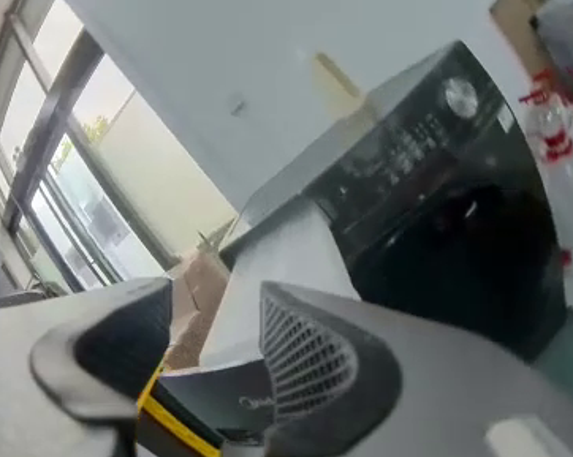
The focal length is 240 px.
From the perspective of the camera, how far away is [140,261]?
79.26 inches

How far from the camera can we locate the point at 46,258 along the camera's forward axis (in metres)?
2.338

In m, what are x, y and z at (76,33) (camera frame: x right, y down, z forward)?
(-1.757, -1.643, 1.098)

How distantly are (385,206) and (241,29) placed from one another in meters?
1.102

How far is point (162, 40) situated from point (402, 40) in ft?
4.073

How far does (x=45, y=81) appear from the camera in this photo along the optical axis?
1259 mm

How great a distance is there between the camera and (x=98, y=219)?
1.895 metres

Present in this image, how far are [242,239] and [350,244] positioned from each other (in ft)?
0.583

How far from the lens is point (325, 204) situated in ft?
1.257

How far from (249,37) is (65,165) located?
2245 millimetres

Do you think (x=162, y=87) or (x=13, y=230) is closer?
(x=162, y=87)

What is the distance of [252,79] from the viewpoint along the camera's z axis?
3.291 ft

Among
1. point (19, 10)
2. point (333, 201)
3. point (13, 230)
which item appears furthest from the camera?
point (13, 230)

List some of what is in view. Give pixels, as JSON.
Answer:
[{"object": "drawer", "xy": [285, 242]}]

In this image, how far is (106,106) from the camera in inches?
55.40

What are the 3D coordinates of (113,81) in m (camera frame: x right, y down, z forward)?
(-1.334, -1.130, 1.315)

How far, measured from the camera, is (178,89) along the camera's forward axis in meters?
1.042
